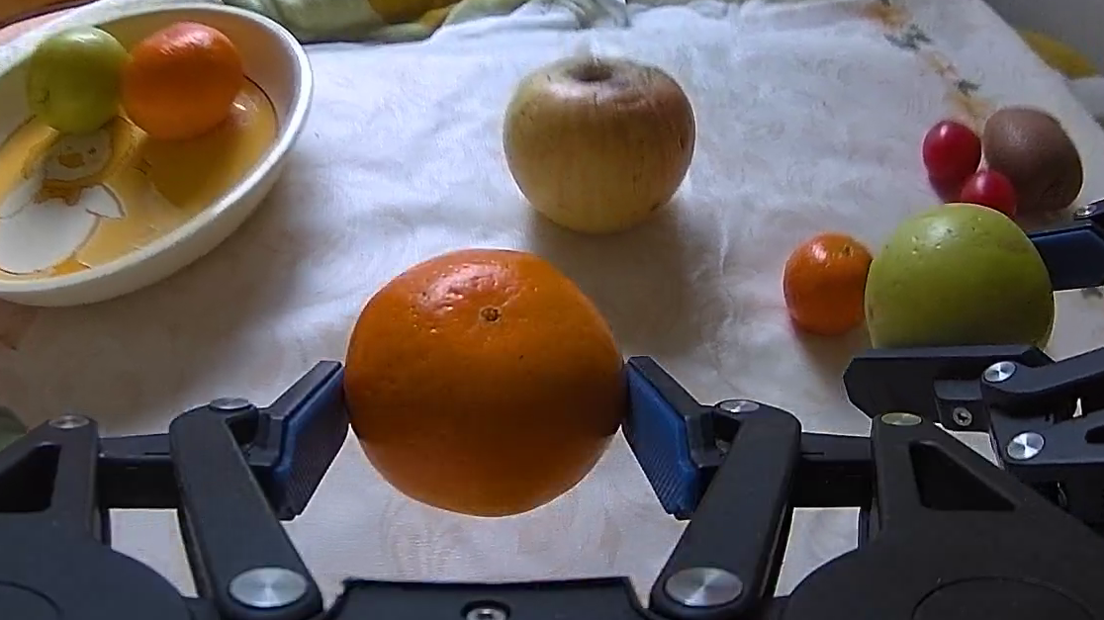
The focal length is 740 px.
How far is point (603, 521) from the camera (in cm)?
19.8
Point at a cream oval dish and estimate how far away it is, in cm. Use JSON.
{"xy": [22, 248], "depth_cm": 26.7}
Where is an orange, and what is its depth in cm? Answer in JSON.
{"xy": [185, 77], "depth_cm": 29.0}
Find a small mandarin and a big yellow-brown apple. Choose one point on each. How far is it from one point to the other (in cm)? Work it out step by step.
Small mandarin: pixel (825, 283), depth ≈ 23.1 cm
Big yellow-brown apple: pixel (598, 144), depth ≈ 24.4 cm
Difference across the image ≈ 9.0 cm
Depth difference = 24.4 - 23.1 = 1.3 cm
Total distance = sqrt(difference across the image^2 + depth difference^2) = sqrt(9.0^2 + 1.3^2) = 9.1 cm
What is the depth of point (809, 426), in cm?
21.5
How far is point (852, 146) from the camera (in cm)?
31.7
